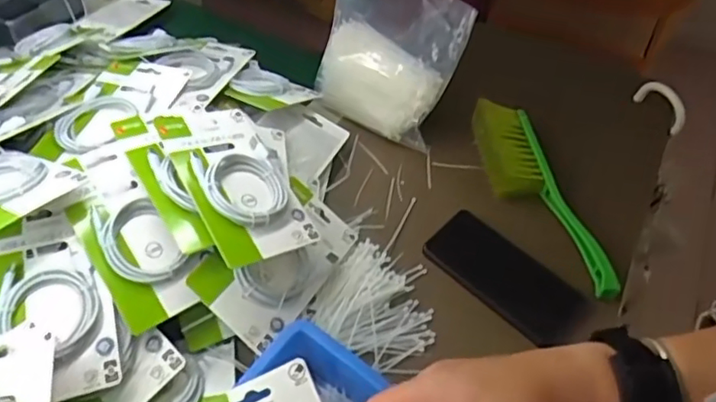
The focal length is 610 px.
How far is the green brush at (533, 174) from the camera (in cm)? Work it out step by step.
Opposite edges: (483, 97), (597, 298)
Actual size across the line of sight ≈ 27.5 cm
Size in the image = √((597 - 483)² + (298 - 97)²) = 231 px
Depth = focal length × actual size / size in the image = 610 × 27.5 / 231 = 72.6 cm
